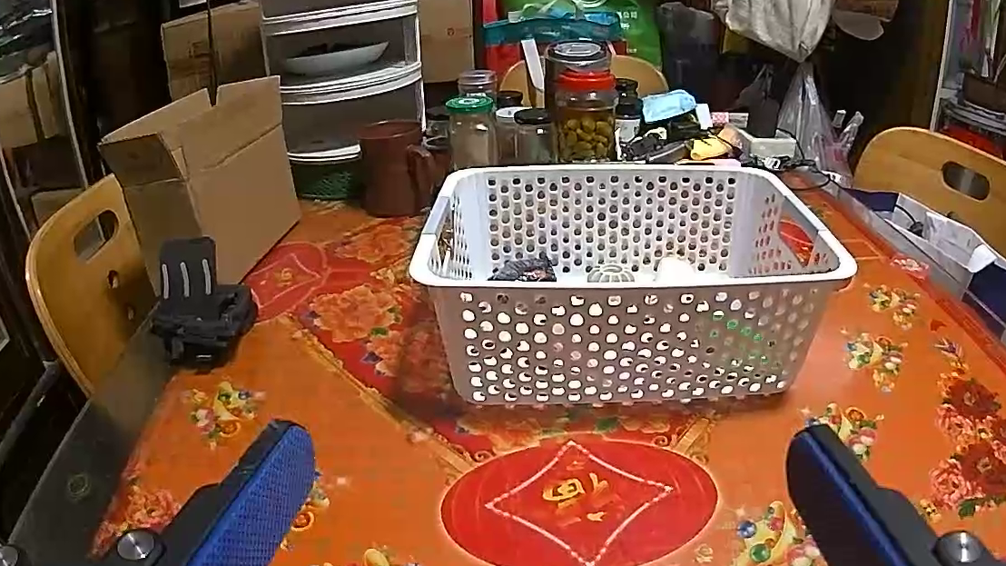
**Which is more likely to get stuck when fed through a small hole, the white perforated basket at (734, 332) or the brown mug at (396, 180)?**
The white perforated basket.

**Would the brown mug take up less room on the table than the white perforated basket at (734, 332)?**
Yes.

